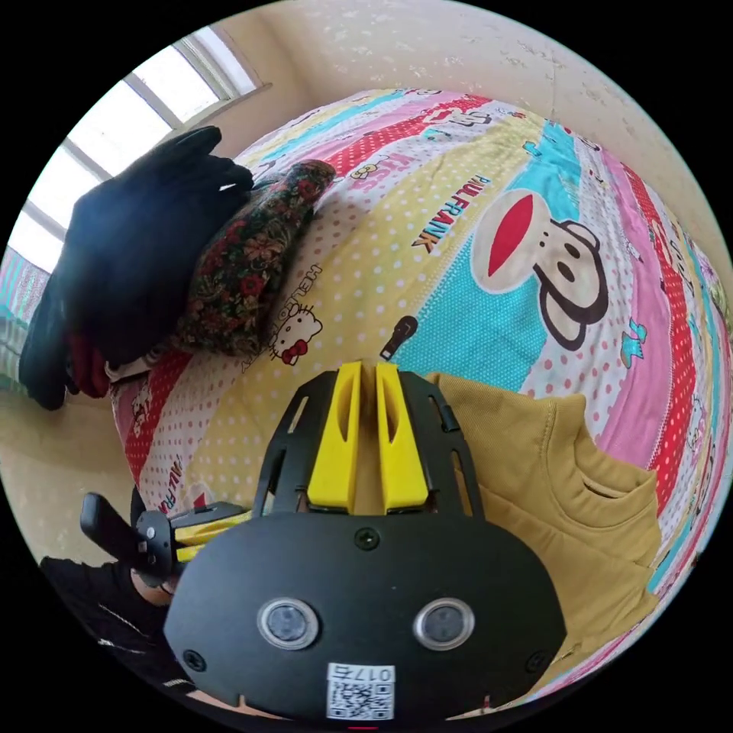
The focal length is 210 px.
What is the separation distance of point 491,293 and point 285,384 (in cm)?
23.0

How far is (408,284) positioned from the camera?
20.5 cm

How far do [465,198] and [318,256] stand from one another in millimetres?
209

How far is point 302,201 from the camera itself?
0.197 meters

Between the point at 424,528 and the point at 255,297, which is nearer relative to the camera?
the point at 424,528

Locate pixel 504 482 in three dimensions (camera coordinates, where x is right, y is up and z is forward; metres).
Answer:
(0.117, -0.092, 0.147)

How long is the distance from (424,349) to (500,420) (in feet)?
0.303

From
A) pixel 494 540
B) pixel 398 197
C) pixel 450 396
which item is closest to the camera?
pixel 494 540

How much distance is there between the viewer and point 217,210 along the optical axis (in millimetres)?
183

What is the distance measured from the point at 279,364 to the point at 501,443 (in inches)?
8.93

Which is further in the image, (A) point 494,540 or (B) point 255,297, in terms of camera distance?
(B) point 255,297

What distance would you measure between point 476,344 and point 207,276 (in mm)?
281

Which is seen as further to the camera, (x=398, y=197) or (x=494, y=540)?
(x=398, y=197)

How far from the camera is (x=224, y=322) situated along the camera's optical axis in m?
0.191

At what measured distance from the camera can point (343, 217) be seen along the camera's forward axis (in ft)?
0.785

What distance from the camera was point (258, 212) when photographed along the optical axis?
172 mm

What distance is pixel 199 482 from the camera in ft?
0.716

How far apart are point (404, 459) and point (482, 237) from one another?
252 millimetres

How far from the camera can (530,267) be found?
17.8 centimetres

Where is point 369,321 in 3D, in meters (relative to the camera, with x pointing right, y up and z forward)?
(0.003, 0.052, 0.208)

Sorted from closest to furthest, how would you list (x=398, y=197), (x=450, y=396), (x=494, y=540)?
(x=494, y=540), (x=450, y=396), (x=398, y=197)

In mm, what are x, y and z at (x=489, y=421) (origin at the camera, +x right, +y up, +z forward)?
(103, -40, 161)

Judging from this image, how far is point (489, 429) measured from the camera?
0.160m
